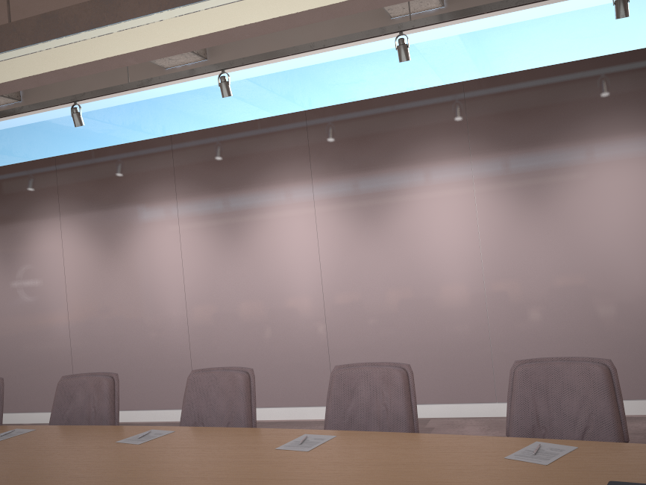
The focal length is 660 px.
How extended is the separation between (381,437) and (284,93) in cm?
485

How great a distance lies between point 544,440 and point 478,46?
460cm

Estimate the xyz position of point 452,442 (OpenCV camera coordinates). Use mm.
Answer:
(518, 798, 2639)

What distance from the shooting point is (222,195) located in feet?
22.5

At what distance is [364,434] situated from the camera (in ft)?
9.48

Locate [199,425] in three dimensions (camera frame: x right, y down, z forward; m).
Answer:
(-0.72, 1.06, 3.87)

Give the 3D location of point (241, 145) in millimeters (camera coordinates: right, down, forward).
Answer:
(-835, -990, 6788)

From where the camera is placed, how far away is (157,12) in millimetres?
2298

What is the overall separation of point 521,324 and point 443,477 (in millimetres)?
3826

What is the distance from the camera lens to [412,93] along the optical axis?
6.15m

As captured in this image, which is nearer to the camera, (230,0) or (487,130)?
(230,0)

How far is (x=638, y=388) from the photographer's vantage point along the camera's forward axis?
18.0 ft

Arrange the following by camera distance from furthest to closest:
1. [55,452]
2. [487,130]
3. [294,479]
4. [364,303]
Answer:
[364,303]
[487,130]
[55,452]
[294,479]

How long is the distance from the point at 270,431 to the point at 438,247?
3340mm

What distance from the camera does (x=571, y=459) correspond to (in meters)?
2.28

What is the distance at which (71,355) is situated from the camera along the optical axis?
755 cm

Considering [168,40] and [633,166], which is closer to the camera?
[168,40]

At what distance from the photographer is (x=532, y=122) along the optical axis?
5.77 metres

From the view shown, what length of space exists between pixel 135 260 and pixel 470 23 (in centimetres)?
425

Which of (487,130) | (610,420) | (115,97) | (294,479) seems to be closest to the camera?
(294,479)

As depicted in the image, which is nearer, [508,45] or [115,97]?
[508,45]

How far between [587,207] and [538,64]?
1447 mm

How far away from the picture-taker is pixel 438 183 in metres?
6.07
